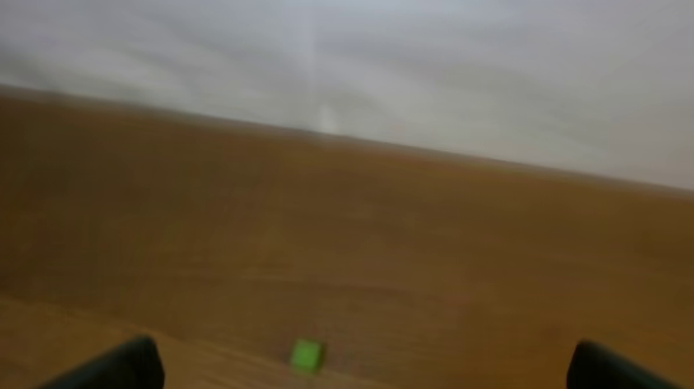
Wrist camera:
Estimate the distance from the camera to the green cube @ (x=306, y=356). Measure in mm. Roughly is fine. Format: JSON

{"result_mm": 457}

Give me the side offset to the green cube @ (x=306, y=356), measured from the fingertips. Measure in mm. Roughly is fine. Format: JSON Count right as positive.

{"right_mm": -67}

